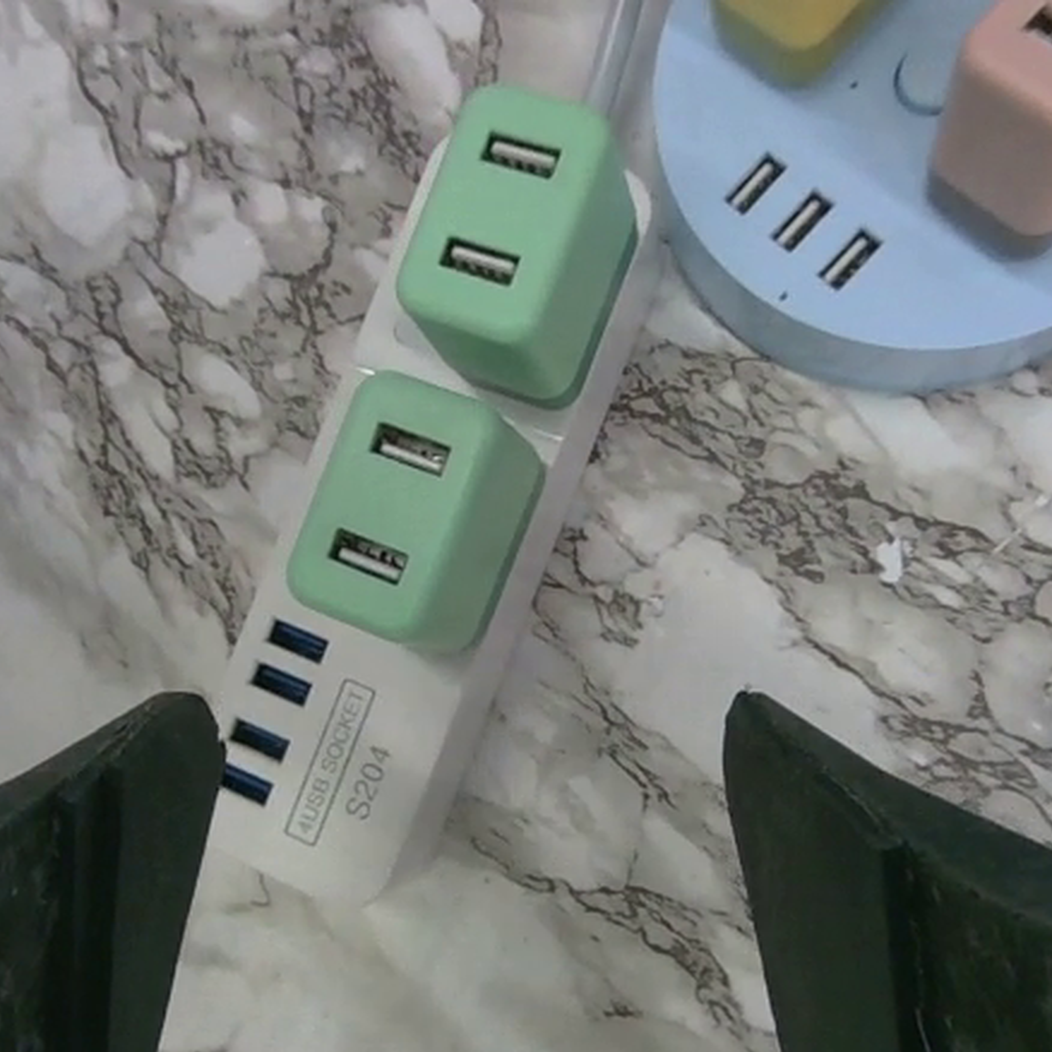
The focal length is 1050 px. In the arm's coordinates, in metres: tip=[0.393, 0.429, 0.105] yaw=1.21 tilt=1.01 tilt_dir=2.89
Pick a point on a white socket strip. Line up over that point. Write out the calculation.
White socket strip: at (385, 721)
Spot straight below the gripper: (544, 716)
Offset right in the picture ≈ -0.027 m
Offset up in the picture ≈ -0.002 m
Picture right, in the arm's axes = (cos(yaw), sin(yaw)) = (cos(1.21), sin(1.21)) = (0.353, 0.936)
Picture up, in the arm's axes = (-sin(yaw), cos(yaw)) = (-0.936, 0.353)
Move = offset right × picture right + offset up × picture up = -0.027 × (0.353, 0.936) + (-0.002) × (-0.936, 0.353) = (-0.008, -0.026) m
Target = tip + move = (0.393, 0.429) + (-0.008, -0.026) = (0.385, 0.403) m
Length of the move = √((-0.008)² + (-0.026)²) = 0.027 m
Lined up already (within 0.02 m)? 0.027 ≥ 0.02, so no
